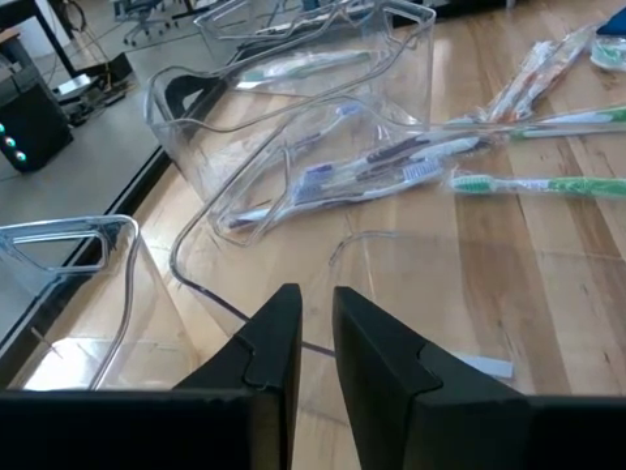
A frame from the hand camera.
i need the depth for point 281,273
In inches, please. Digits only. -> 12.5
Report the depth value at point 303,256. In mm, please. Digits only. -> 328
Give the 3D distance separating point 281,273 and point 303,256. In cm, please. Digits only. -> 2.3
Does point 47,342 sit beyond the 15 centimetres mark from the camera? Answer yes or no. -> Yes
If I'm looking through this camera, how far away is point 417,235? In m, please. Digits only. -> 0.316
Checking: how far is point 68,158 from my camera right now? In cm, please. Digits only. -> 320.5
